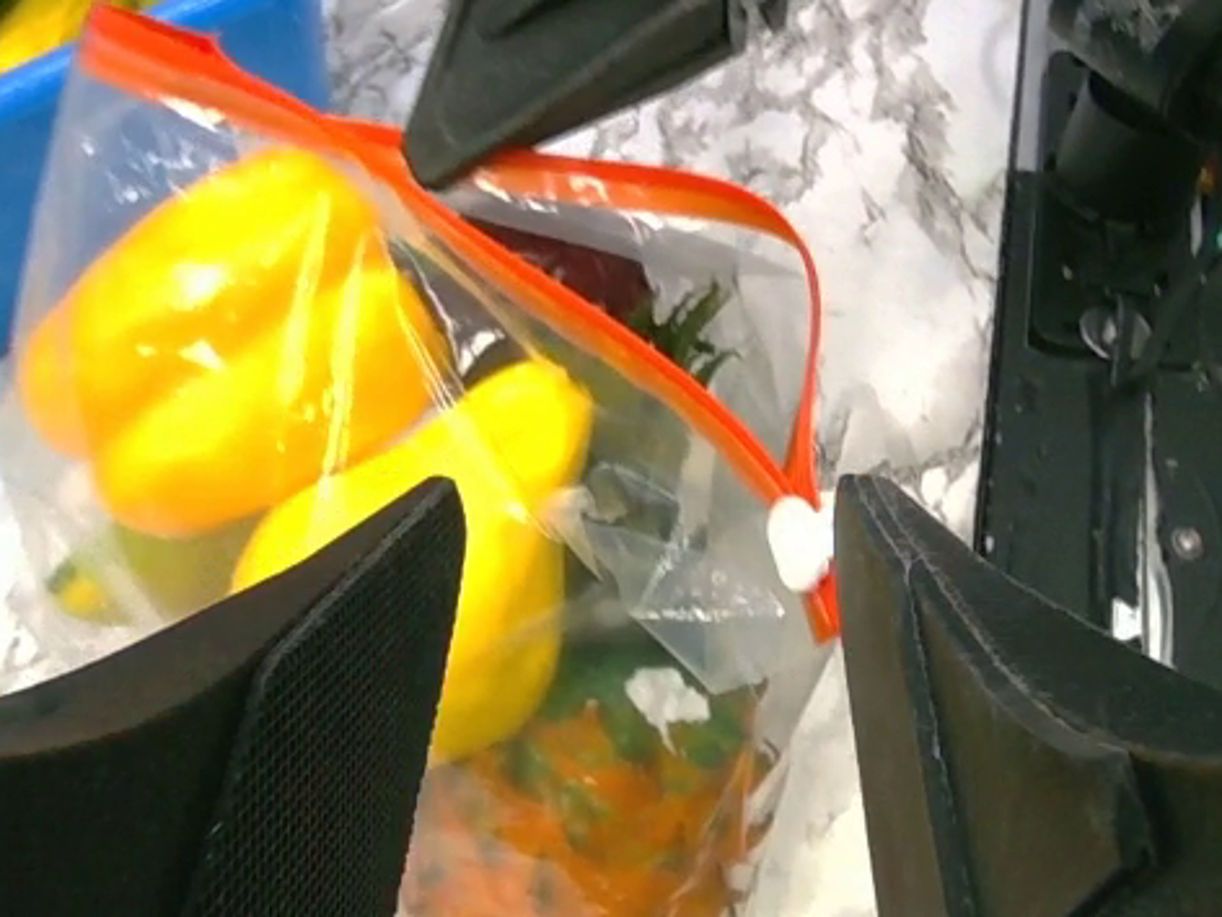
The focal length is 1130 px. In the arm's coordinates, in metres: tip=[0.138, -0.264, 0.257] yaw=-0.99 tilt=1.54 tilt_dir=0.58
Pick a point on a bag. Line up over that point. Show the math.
Bag: at (314, 335)
Where the gripper would land: (651, 782)
Error right in the image ≈ -0.070 m
Error up in the image ≈ 0.069 m
Image right, in the arm's axes = (cos(yaw), sin(yaw)) = (cos(-0.99), sin(-0.99)) = (0.549, -0.836)
Image up, in the arm's axes = (-sin(yaw), cos(yaw)) = (0.836, 0.549)
Move = error right · image right + error up · image up = -0.070 · (0.549, -0.836) + 0.069 · (0.836, 0.549) = (0.019, 0.096) m
Goal = tip + move = (0.138, -0.264) + (0.019, 0.096) = (0.157, -0.168) m
Length of the move = √(0.019² + 0.096²) = 0.098 m
Already lined up (within 0.02 m)? 0.098 ≥ 0.02, so no
